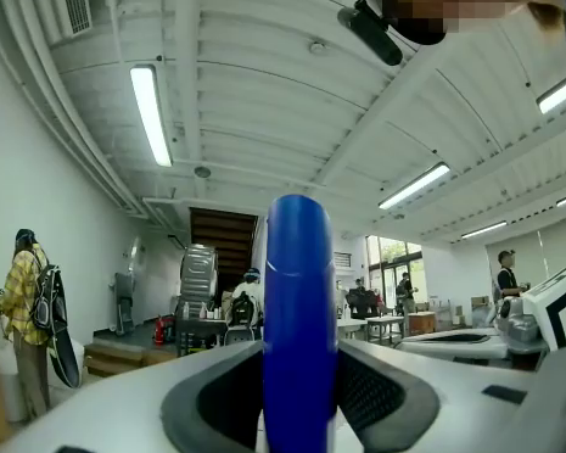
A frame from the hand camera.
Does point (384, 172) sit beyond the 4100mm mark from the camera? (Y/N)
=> N.
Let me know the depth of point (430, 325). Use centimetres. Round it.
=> About 302cm.
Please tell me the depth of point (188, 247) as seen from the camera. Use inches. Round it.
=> About 110in.
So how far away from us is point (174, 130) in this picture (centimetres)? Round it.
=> About 185cm.
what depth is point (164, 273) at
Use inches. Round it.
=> About 154in.
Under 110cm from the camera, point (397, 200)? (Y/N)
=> N.
